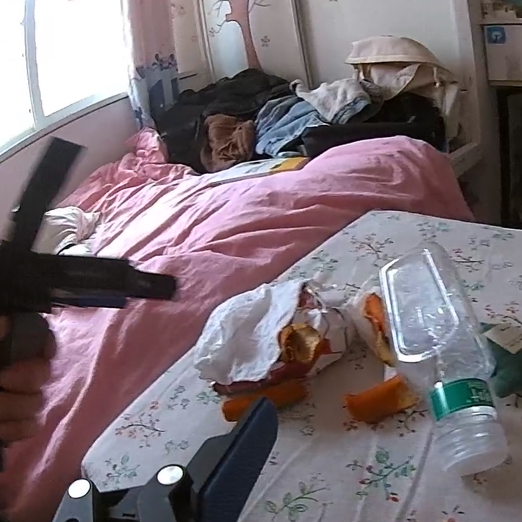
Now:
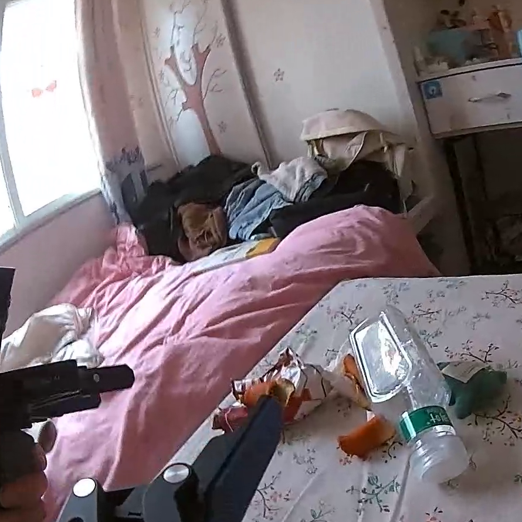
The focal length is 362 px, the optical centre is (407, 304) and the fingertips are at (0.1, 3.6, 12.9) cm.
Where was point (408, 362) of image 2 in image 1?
[454, 318]
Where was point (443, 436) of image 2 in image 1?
[482, 422]
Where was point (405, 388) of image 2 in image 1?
[441, 350]
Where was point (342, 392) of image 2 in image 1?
[359, 336]
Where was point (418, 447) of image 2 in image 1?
[450, 430]
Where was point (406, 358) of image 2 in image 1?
[452, 312]
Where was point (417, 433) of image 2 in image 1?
[452, 412]
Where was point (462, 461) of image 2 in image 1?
[499, 456]
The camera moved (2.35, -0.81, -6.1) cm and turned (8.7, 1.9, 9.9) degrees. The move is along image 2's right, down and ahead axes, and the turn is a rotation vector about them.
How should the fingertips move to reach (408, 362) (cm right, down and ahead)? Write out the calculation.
Match in image 1: (454, 318)
Lens distortion: small
Without the rotation = (454, 318) rotated by (-8.7, -1.9, -9.9) degrees = (449, 366)
Parallax in x = 449 − 408 = 41 px
Pixels from centre = 449 − 407 = 42 px
Depth = (focal length × move right − pixels from centre × move ahead) ÷ parallax = (362 × 2.35 − 42 × (-6.1)) ÷ 41 = (850.7 − (-256.2)) ÷ 41 = 1106.9 ÷ 41 = 27.0 cm
Right of the camera = (x − centre x) × depth ÷ focal length = (408 − 407) × 27.0 ÷ 362 = 0.1 cm
Down from the camera = (y − centre y) × depth ÷ focal length = (362 − 304) × 27.0 ÷ 362 = 4.3 cm
From the fingertips = (right, down, depth) − fingertips = (0.1, 4.3, 27.0) − (0.1, 3.6, 12.9) = (0.0, 0.7, 14.1) cm
Would the fingertips close on that exact spot? no
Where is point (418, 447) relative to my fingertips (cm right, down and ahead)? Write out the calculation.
Match in image 1: (450, 430)
Lens distortion: small
Without the rotation = (450, 430) rotated by (-8.7, -1.9, -9.9) degrees = (468, 485)
Parallax in x = 468 − 418 = 50 px
Pixels from centre = 468 − 407 = 61 px
Depth = (focal length × move right − pixels from centre × move ahead) ÷ parallax = (362 × 2.35 − 61 × (-6.1)) ÷ 50 = (850.7 − (-372.1)) ÷ 50 = 1222.8 ÷ 50 = 24.5 cm
Right of the camera ≈ 0.8 cm
Down from the camera ≈ 10.2 cm
From the fingertips = (right, down, depth) − fingertips = (0.8, 10.2, 24.5) − (0.1, 3.6, 12.9) = (0.7, 6.6, 11.6) cm
Would the fingertips close on that exact spot? no
